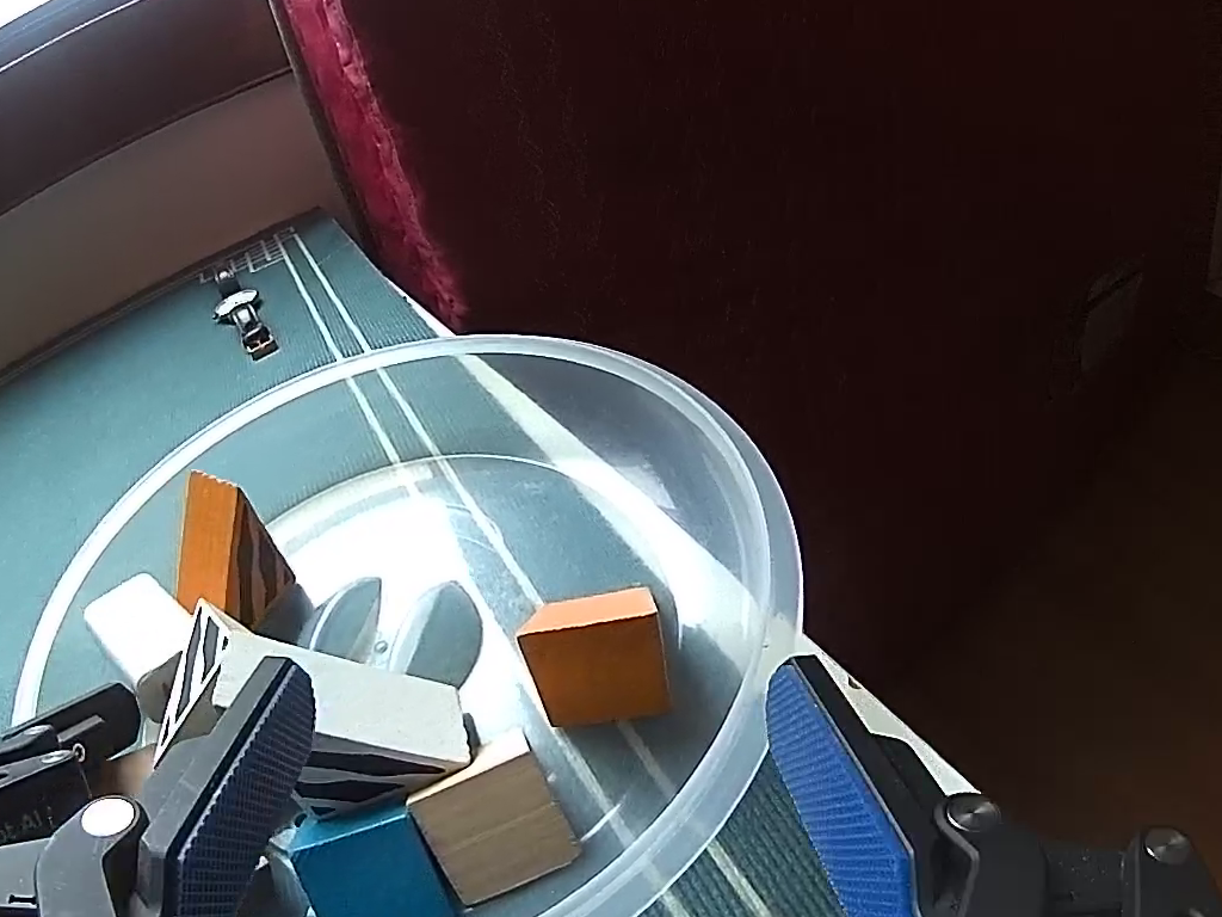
**Question:** If I drag the blue cube at (x=369, y=872) straight toward the orange cube at (x=598, y=657), which way does it move in the image, left or right?
**Answer:** right

**Question:** Would sliding the orange cube at (x=598, y=657) a little rightward in the image bring it nearer to the blue cube at (x=369, y=872)?
**Answer:** no

